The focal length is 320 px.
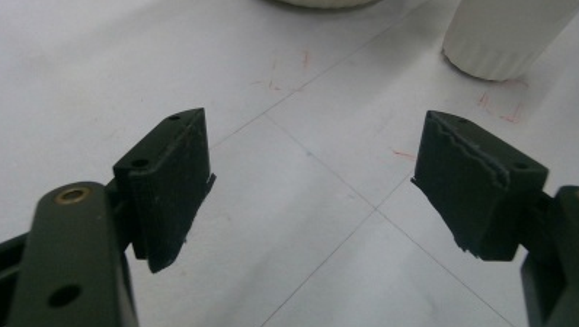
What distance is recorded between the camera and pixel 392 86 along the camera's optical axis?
0.724 ft

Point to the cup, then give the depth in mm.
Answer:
(508, 31), 188 mm

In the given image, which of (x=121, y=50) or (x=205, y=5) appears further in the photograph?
(x=205, y=5)

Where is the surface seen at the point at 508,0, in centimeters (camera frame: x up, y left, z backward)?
(9.3, -12.5, -17.6)

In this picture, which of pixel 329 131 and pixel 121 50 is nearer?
pixel 329 131

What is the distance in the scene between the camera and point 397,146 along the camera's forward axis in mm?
193

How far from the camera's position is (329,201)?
0.172 meters

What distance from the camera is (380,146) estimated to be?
193mm

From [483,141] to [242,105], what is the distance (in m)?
0.153

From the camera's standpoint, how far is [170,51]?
0.237 metres

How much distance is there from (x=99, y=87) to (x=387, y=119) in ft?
0.640

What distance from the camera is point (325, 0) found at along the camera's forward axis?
247mm

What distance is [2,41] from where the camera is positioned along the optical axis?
0.239 meters

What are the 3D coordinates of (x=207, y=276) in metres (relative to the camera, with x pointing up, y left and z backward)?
(-0.054, 0.039, -0.150)

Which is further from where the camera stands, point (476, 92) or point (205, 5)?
point (205, 5)

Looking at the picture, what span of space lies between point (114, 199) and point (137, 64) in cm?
18.4

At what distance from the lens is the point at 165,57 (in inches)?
9.18

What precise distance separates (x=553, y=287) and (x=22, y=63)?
1.018 feet
